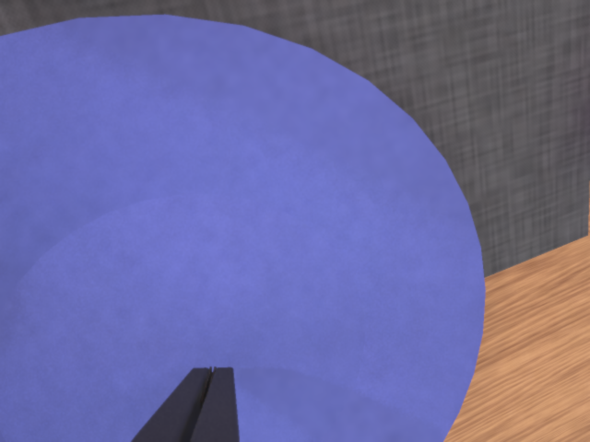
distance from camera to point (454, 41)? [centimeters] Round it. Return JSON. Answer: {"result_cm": 14}
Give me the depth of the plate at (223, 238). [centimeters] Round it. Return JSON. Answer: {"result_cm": 13}
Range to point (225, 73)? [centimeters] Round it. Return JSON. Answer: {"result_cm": 11}
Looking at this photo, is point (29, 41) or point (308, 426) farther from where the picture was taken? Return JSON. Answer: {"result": "point (308, 426)"}
